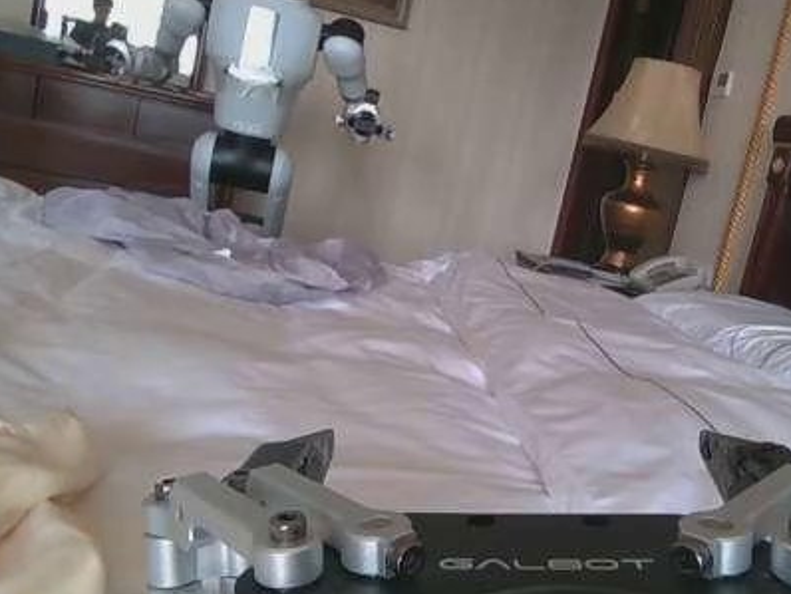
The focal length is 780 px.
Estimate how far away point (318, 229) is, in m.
3.770
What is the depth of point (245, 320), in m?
1.054
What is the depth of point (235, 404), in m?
0.750
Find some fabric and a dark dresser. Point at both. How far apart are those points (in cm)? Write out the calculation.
Fabric: pixel (197, 247), depth ≈ 128.3 cm
Dark dresser: pixel (38, 124), depth ≈ 295.0 cm
Offset across the image ≈ 132.5 cm
Depth offset = 295.0 − 128.3 = 166.7 cm
Distance = √(offset across the image² + depth offset²) = √(132.5² + 166.7²) = 212.9 cm
